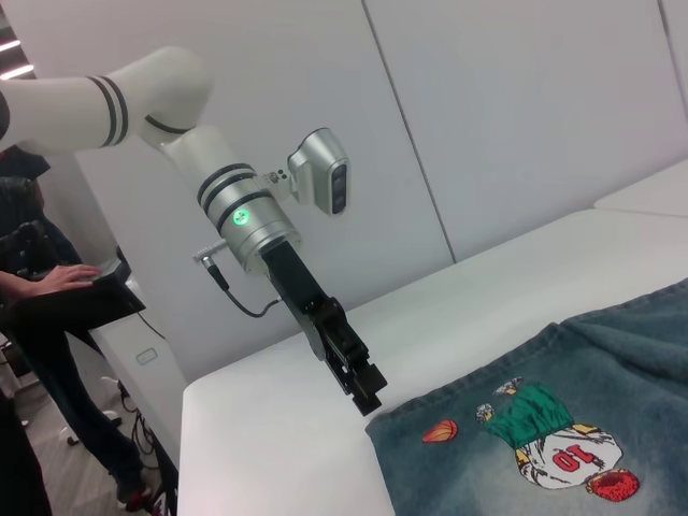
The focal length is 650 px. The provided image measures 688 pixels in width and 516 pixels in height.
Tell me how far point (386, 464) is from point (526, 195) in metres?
0.54

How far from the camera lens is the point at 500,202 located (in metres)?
0.89

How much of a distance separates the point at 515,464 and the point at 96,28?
0.64m

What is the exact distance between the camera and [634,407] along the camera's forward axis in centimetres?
41.1

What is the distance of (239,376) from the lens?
0.76 meters

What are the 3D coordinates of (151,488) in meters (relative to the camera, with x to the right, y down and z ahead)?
(-0.698, 0.802, 2.296)

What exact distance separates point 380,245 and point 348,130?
0.510 feet

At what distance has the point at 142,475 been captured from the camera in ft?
7.51

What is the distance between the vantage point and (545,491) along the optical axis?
0.37 meters

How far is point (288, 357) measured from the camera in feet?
2.50

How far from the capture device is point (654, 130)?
0.92 m

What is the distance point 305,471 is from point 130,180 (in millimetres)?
433

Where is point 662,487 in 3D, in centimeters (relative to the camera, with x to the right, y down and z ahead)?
(16.2, 11.9, 34.2)

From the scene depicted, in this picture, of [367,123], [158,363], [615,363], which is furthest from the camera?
[158,363]

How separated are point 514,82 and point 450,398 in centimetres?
50.7

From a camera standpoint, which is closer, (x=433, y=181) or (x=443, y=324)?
(x=443, y=324)

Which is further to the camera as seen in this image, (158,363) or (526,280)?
(158,363)

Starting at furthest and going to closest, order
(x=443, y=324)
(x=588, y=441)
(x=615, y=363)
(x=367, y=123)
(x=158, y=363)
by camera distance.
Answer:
(x=158, y=363)
(x=367, y=123)
(x=443, y=324)
(x=615, y=363)
(x=588, y=441)

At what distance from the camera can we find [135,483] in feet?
7.41

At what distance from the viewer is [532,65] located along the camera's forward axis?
0.86 meters

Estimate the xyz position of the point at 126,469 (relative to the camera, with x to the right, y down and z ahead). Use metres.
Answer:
(-0.763, 0.714, 2.234)

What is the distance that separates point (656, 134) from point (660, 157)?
0.03 metres

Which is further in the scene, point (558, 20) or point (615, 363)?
point (558, 20)
